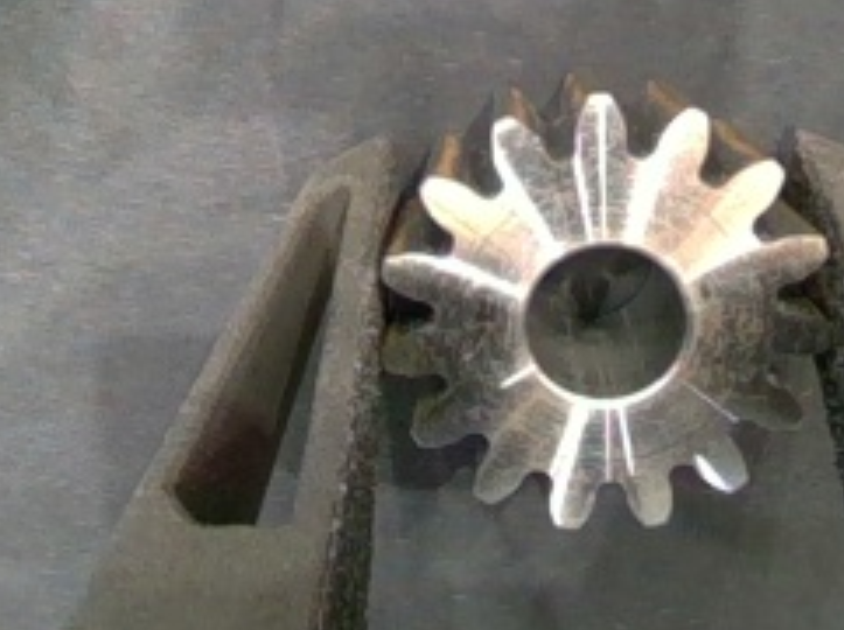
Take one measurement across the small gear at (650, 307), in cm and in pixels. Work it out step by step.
True span ≈ 3.7 cm
Opposite edges: (410, 297), (809, 314)
Span in the image = √((809 - 410)² + (314 - 297)²) = 399 px
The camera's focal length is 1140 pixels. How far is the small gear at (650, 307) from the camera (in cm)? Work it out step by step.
Depth = focal length × true span / span in the image = 1140 × 3.7 / 399 = 10.6 cm
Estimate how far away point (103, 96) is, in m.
0.126
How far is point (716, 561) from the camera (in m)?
0.138
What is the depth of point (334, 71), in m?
0.124
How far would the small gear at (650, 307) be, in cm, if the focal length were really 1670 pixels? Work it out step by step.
Depth = focal length × true span / span in the image = 1670 × 3.7 / 399 = 15.5 cm
